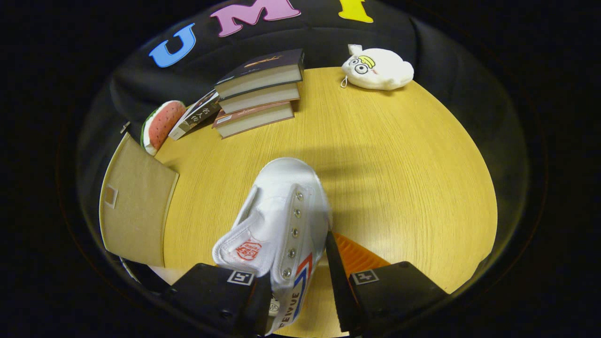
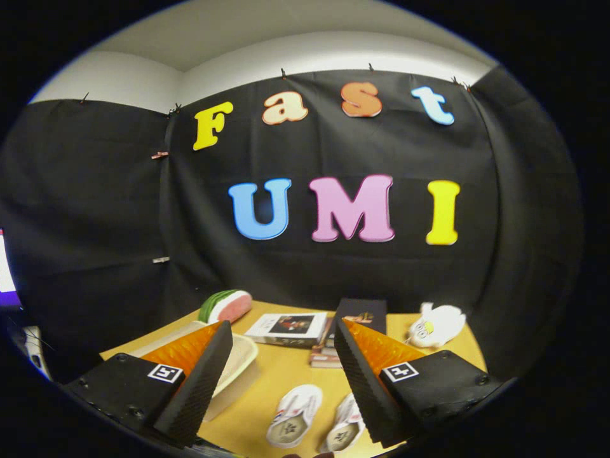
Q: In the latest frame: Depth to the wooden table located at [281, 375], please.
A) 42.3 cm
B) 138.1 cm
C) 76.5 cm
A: A
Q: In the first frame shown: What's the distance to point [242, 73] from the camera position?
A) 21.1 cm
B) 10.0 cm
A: A
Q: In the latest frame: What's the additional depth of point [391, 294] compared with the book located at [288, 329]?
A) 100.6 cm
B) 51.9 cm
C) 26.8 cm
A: C
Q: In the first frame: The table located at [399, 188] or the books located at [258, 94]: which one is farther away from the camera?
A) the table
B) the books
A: B
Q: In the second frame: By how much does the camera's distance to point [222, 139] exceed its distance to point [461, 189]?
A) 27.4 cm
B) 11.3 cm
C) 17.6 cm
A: A
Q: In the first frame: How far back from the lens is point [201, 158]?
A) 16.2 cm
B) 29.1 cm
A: B
